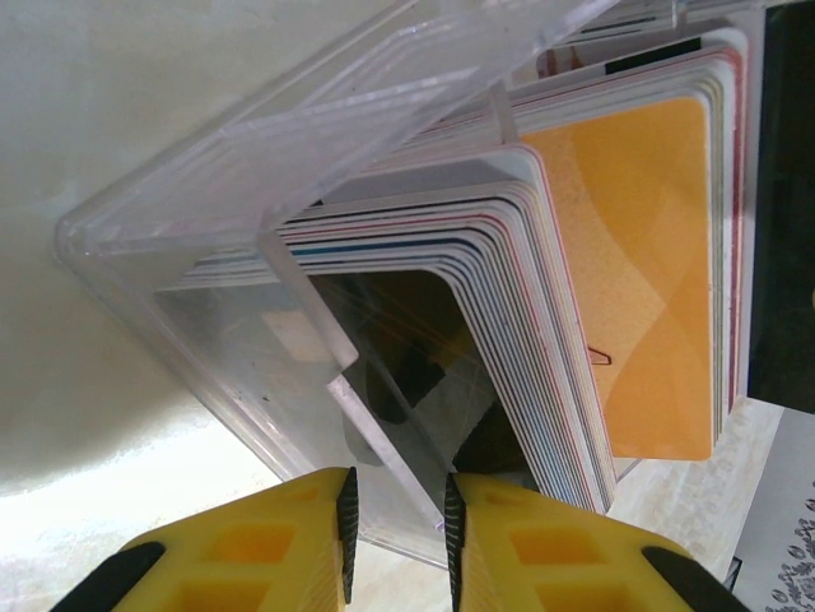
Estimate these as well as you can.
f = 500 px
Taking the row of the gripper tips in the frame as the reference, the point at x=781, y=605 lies below it.
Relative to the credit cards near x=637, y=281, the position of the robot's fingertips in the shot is lower.
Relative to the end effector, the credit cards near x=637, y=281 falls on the right.
